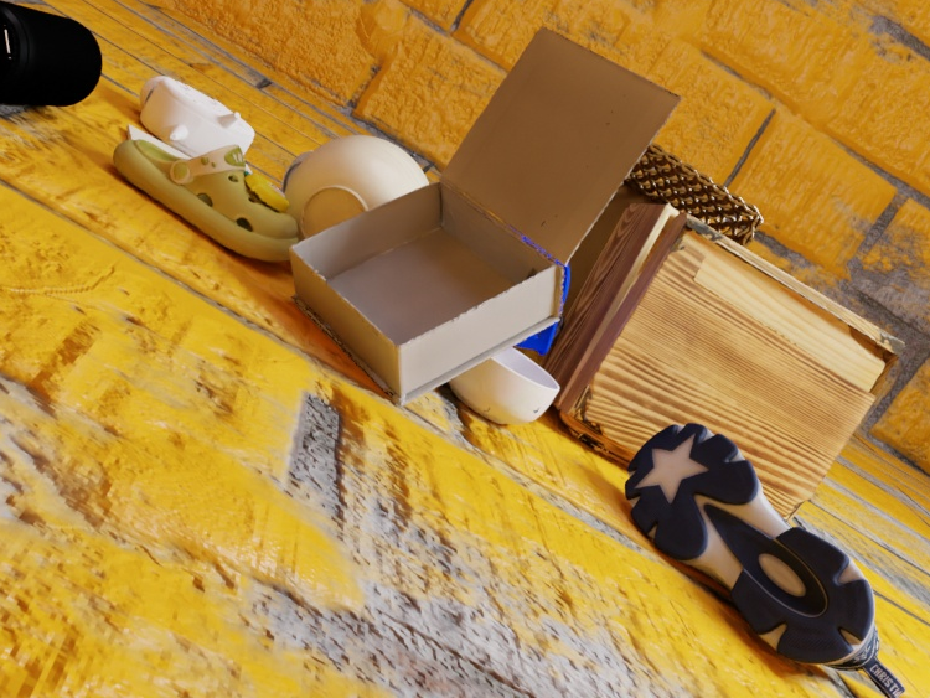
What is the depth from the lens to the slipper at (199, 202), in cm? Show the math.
Opposite edges: (122, 142), (289, 258)
Actual size across the view: about 18.3 cm
Apparent size = sqrt((289 - 122)^2 + (258 - 142)^2) = 203 px
Focal length: about 1140 px
Depth = focal length * actual size / apparent size = 1140 * 18.3 / 203 = 102.8 cm
